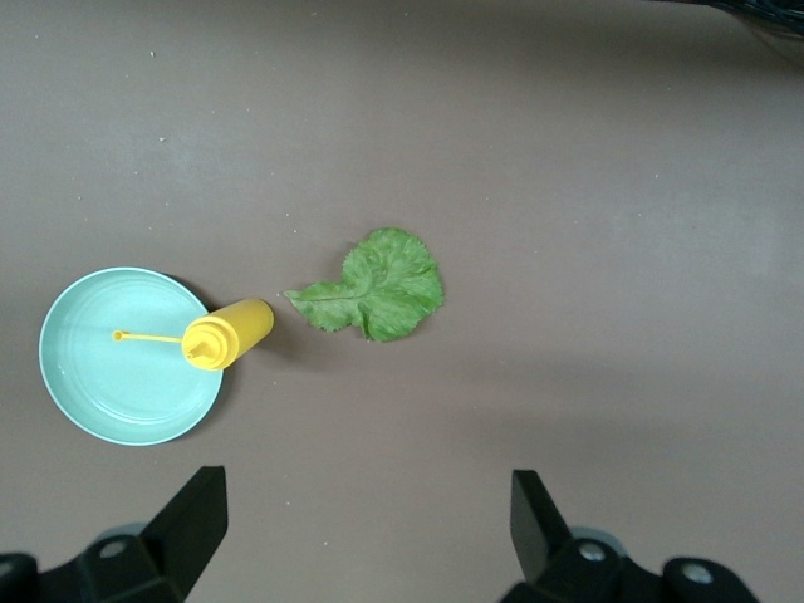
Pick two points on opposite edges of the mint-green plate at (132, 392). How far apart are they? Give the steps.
Real size: about 20.0 cm
Edges: (106, 270), (149, 443)
Size in the image = sqrt((149 - 106)^2 + (443 - 270)^2) = 178 px
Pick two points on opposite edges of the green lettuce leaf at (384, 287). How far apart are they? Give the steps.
Real size: about 14.3 cm
Edges: (324, 328), (430, 256)
Size in the image = sqrt((430 - 324)^2 + (328 - 256)^2) = 128 px
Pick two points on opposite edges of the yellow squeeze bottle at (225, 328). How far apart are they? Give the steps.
Real size: about 4.5 cm
Edges: (217, 310), (239, 355)
Size in the image = sqrt((239 - 217)^2 + (355 - 310)^2) = 50 px
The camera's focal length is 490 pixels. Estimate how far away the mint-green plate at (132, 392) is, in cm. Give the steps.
Depth = focal length * real size / size in the image = 490 * 20.0 / 178 = 55.1 cm
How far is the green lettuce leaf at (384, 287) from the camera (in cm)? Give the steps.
Depth = focal length * real size / size in the image = 490 * 14.3 / 128 = 54.7 cm
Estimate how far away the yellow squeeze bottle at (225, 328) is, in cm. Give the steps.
Depth = focal length * real size / size in the image = 490 * 4.5 / 50 = 44.1 cm
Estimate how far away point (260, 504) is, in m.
0.575
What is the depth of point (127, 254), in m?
0.539
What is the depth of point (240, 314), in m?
0.468
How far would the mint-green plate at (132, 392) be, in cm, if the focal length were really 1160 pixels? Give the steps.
Depth = focal length * real size / size in the image = 1160 * 20.0 / 178 = 130.3 cm
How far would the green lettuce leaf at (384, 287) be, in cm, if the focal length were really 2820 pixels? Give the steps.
Depth = focal length * real size / size in the image = 2820 * 14.3 / 128 = 315.0 cm
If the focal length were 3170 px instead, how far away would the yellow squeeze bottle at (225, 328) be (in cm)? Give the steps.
Depth = focal length * real size / size in the image = 3170 * 4.5 / 50 = 285.3 cm
